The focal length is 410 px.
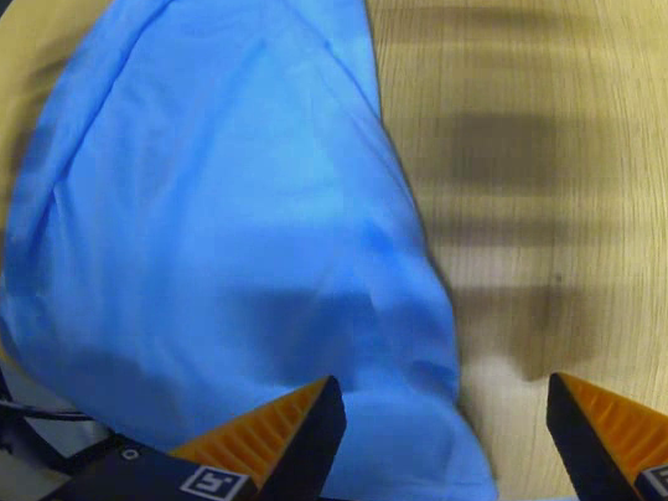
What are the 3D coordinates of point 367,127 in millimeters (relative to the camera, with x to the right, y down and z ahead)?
(13, -60, 162)

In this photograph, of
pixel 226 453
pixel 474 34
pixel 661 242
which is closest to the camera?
pixel 226 453

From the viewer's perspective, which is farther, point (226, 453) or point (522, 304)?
point (522, 304)

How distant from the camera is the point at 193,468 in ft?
0.270

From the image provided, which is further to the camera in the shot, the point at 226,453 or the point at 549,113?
the point at 549,113

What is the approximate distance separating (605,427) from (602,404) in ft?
0.047

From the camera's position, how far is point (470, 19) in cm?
16.0

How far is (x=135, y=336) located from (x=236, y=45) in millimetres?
182

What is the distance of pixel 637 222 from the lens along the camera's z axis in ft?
0.436

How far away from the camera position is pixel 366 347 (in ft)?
0.518

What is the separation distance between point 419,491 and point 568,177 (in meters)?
0.178

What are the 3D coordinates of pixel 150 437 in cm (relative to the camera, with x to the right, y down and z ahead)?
(-11.3, 12.0, 18.6)

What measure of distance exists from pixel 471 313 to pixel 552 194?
67mm

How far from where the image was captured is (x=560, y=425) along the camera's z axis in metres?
0.113

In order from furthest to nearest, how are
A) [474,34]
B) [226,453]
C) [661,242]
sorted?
[474,34], [661,242], [226,453]

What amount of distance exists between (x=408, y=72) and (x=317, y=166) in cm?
6.8

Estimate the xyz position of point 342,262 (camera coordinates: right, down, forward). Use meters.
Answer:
(0.003, 0.005, 0.162)

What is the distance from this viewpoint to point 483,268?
15.3cm

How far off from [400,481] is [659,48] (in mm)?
283

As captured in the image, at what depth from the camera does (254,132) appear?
0.178m

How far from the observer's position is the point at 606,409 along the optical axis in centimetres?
9.4

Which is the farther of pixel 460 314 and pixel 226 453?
pixel 460 314

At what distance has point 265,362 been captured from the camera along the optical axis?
0.556 ft
